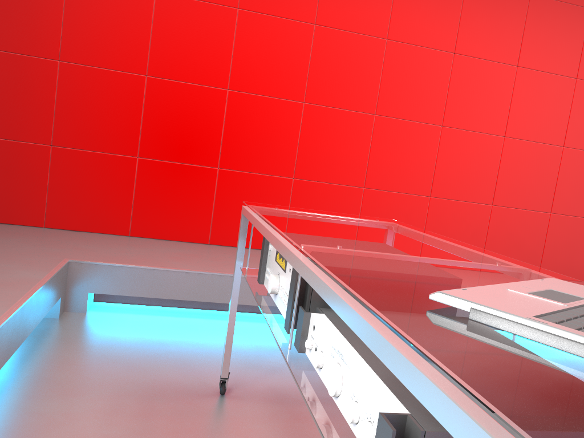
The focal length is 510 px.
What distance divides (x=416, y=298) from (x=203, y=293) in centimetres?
202

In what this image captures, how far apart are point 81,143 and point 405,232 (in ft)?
7.70

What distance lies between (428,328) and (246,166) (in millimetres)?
2858

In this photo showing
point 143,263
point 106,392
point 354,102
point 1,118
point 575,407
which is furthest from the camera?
point 354,102

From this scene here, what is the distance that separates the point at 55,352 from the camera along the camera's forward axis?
1.94 m

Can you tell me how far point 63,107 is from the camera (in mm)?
3014

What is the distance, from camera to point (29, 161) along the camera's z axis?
3.01 m

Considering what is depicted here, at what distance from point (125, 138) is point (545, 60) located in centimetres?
296

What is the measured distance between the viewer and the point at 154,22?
3058mm

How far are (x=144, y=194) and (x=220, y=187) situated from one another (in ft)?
1.56

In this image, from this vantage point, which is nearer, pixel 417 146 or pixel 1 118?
pixel 1 118

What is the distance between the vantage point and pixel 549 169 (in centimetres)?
376

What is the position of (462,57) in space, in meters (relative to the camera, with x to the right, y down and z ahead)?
(1.18, -1.11, 3.50)

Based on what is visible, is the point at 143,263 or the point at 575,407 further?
the point at 143,263

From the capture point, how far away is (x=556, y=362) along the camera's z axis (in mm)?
447

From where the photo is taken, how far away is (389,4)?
3343 mm

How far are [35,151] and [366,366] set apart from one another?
9.52 feet

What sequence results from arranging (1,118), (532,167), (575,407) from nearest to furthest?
(575,407) → (1,118) → (532,167)

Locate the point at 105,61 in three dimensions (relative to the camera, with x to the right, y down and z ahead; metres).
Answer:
(-1.12, -0.94, 3.03)

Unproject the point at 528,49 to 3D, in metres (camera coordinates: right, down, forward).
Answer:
(1.68, -1.21, 3.59)

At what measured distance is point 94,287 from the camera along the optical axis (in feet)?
7.91

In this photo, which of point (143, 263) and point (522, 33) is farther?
point (522, 33)

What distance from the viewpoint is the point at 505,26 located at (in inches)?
139
